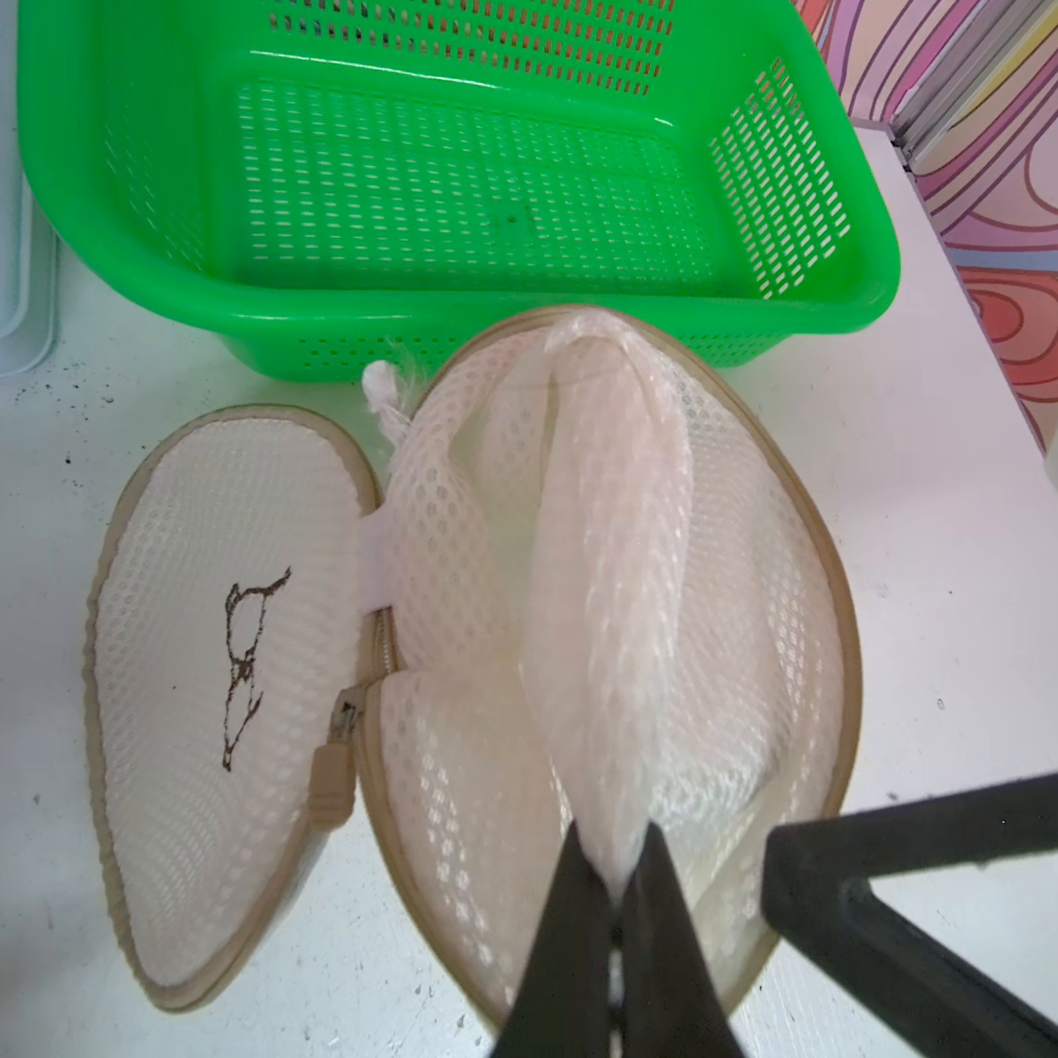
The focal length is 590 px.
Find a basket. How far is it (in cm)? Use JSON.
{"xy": [339, 178], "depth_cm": 32.5}
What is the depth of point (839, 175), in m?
0.348
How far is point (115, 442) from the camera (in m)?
0.245
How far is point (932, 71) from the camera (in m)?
0.560
